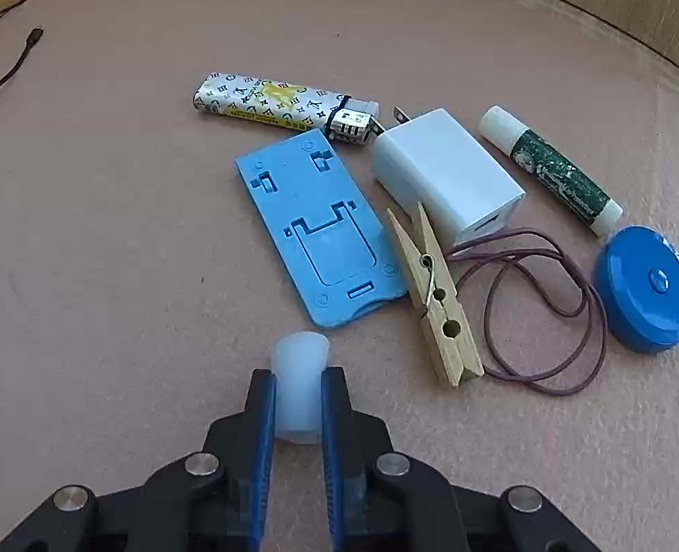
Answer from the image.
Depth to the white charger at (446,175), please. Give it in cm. 13.7 cm.
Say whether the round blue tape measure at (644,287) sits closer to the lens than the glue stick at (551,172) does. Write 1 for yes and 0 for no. 1
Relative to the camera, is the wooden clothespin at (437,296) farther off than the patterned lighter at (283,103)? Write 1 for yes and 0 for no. 0
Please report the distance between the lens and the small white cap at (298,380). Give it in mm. About 115 mm.
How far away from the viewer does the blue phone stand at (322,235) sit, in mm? I'd estimate 146 mm.
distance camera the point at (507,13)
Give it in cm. Roughly 23.1 cm.
